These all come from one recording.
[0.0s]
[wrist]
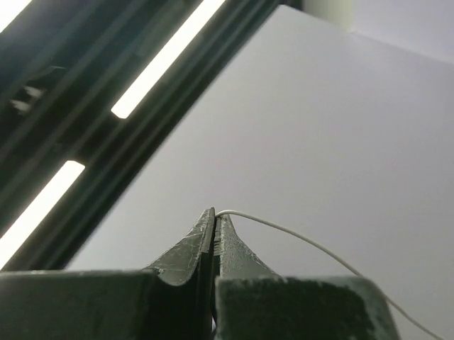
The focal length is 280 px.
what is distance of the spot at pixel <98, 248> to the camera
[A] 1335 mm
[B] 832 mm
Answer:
B
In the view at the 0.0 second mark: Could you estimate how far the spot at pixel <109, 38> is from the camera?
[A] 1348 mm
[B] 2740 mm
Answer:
A
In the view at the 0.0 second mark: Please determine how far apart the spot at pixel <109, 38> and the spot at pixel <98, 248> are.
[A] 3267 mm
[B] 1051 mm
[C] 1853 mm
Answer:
B
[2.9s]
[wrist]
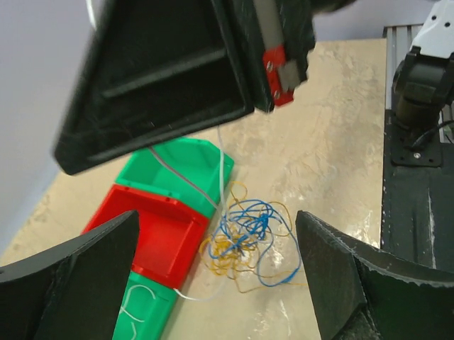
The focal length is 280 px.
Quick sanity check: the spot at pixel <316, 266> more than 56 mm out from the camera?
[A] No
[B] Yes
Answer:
B
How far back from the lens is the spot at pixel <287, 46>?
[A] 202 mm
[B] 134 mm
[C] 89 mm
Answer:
C
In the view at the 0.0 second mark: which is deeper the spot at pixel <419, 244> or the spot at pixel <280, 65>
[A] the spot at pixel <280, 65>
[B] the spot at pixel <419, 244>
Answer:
A
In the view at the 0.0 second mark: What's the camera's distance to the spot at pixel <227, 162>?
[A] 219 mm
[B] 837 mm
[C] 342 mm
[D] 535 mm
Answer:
B
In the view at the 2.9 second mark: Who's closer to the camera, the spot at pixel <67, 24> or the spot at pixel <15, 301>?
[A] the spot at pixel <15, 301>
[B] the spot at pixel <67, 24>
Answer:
A
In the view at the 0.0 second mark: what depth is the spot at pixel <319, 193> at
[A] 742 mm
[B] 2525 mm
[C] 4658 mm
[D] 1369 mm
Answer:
A
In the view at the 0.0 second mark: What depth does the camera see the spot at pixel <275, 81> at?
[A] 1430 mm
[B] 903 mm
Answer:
B
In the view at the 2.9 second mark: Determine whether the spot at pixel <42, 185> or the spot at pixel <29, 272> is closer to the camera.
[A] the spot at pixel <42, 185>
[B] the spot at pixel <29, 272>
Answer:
B
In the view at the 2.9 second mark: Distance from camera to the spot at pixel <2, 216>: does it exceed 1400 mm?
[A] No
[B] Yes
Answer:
A
